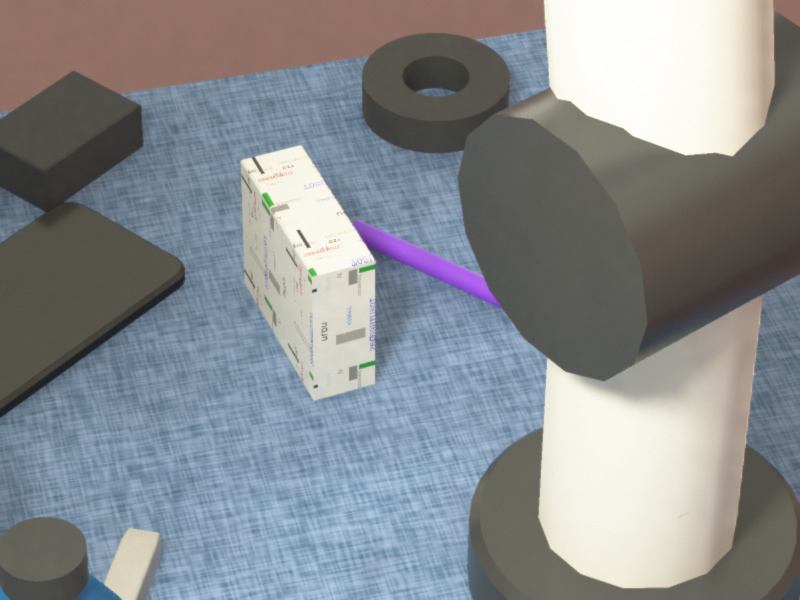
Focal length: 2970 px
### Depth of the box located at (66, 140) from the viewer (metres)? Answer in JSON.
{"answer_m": 1.35}

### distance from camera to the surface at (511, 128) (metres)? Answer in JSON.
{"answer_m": 1.01}

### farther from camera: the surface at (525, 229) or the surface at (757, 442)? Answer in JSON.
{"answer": "surface at (757, 442)"}

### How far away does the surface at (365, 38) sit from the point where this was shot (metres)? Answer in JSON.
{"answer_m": 2.57}

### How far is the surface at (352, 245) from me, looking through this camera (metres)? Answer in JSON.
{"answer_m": 1.22}

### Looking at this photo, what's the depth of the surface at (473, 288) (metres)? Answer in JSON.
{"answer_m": 1.30}

